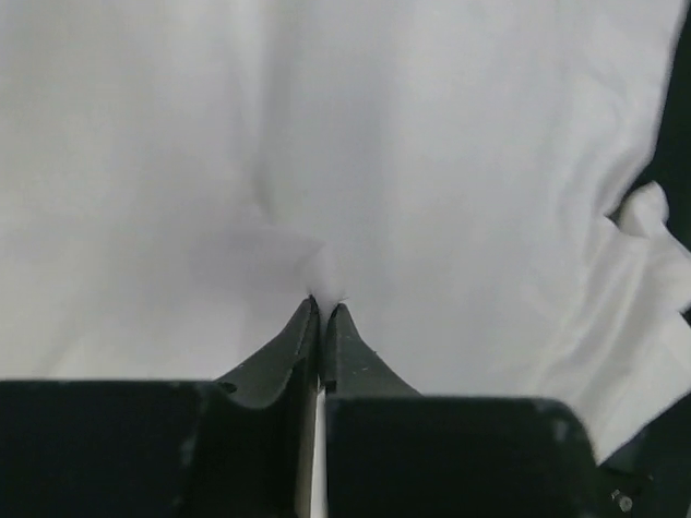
**Depth estimate for the spot at 547,37, please.**
23.5 centimeters

**Which of the spot at 393,385 and the spot at 16,116 is at the greater distance from the camera?**
the spot at 16,116

**Say the depth of the spot at 423,352.**
24.2 centimeters

**What is the distance between the camera and the spot at 342,173?**
21.6 centimeters

**What is the depth value of the spot at 616,277?**
26.6 centimeters

**Estimate the camera's range to the spot at 511,315.**
25.4 centimeters

